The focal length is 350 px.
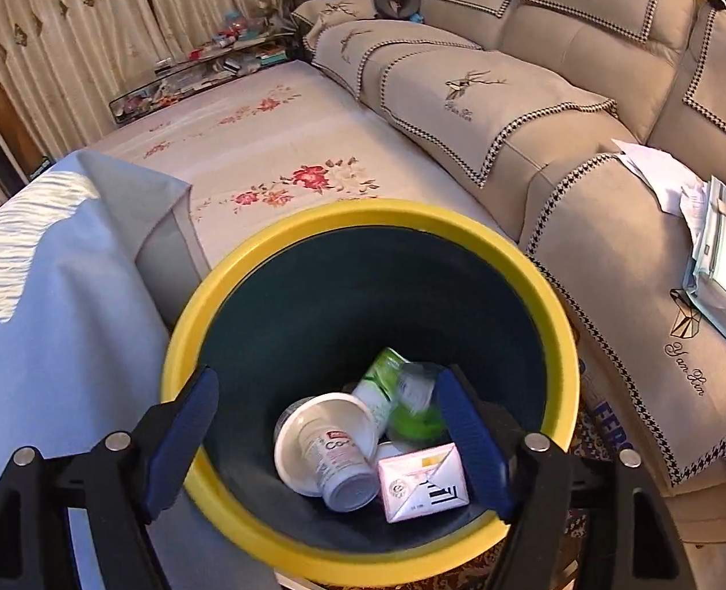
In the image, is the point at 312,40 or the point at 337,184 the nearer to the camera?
the point at 337,184

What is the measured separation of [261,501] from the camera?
7.16 inches

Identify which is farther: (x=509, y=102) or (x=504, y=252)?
(x=509, y=102)

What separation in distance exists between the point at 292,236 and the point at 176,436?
0.181m

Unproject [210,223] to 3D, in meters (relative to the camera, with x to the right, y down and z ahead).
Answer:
(-0.455, -0.214, 0.978)

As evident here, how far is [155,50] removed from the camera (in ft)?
5.705

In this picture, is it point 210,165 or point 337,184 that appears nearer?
point 337,184

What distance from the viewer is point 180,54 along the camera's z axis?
71.88 inches

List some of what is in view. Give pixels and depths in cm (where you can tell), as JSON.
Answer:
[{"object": "yellow-rimmed dark bin", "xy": [238, 277], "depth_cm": 22.5}, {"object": "green band", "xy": [415, 403]}, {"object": "green-and-white carton", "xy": [378, 380], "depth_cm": 31.7}, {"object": "pink carton", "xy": [421, 482], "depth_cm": 17.9}, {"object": "beige sofa", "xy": [530, 93], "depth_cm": 73.5}, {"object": "white cup", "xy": [330, 451], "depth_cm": 25.8}]

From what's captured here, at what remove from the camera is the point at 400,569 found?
117mm

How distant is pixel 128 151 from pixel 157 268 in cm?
157.4

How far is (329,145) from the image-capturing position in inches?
46.16

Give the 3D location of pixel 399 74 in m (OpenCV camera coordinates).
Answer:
(0.133, -0.703, 0.975)

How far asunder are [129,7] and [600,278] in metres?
2.877

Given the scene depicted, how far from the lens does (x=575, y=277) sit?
1.976 feet

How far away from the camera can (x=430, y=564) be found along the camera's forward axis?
0.117 m

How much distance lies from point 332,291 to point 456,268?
9.9 cm

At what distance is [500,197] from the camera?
77.0 cm
